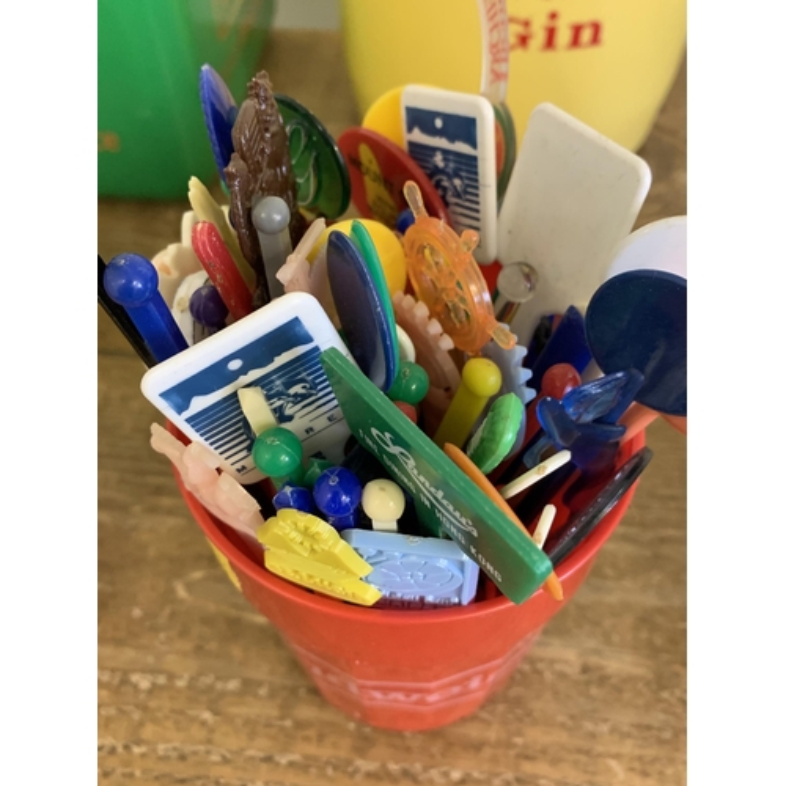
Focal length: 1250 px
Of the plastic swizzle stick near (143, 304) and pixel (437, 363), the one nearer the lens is the plastic swizzle stick near (143, 304).
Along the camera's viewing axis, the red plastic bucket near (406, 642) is 24.1 centimetres out.
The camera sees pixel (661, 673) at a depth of 29.7 centimetres.
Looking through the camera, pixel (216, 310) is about 25.1 centimetres away.
